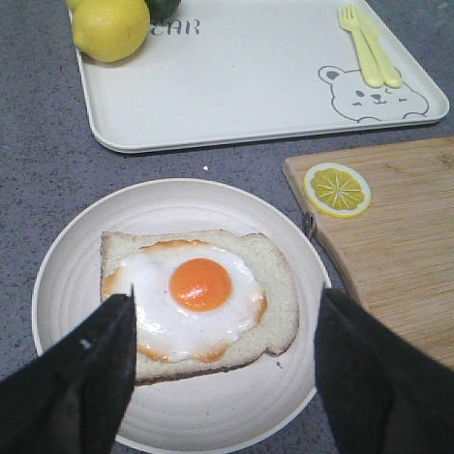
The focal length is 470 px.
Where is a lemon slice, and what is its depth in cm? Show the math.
Position in the image: (336, 189)
Edge pixels: (304, 179), (369, 200)
Size in the image = sqrt((369 - 304)^2 + (200 - 179)^2) = 68 px
Physical size: about 5.8 cm
Depth = focal length * physical size / size in the image = 470 * 5.8 / 68 = 40.1 cm
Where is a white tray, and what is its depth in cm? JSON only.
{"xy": [230, 70], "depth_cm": 50.7}
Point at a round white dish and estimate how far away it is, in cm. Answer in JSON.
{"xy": [209, 415], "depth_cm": 29.0}
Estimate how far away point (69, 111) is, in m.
0.436
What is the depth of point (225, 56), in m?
0.521
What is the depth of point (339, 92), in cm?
51.2
